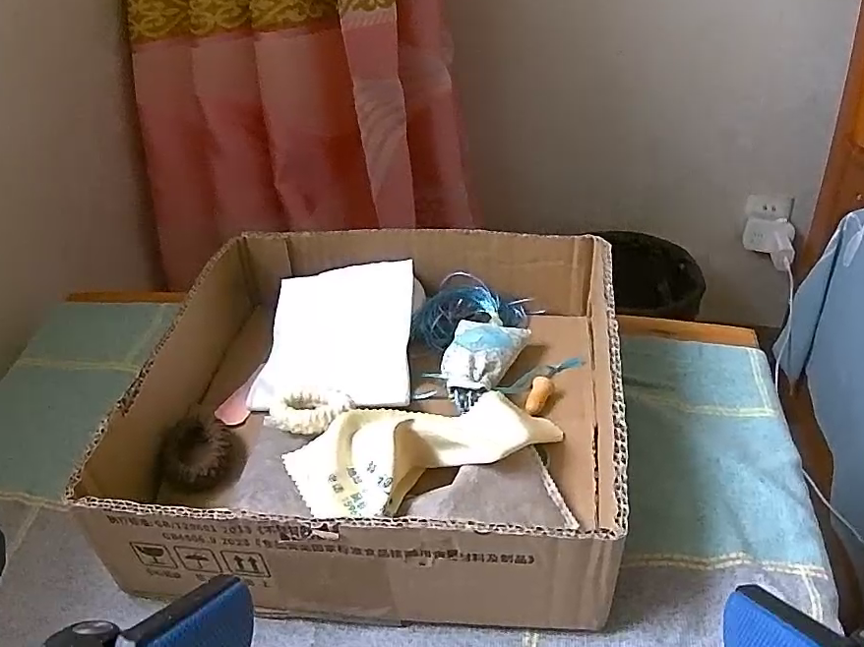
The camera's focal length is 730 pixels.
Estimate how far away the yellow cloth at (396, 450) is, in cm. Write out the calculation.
Physical size ≈ 11.6 cm
Edge pixels: (300, 493), (509, 401)
Size in pixels = √((509 - 300)² + (493 - 401)²) = 228 px
Depth = focal length · physical size / size in pixels = 730 · 11.6 / 228 = 37.1 cm
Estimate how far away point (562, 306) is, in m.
0.495
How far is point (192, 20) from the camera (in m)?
0.611
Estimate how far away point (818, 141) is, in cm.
108.0
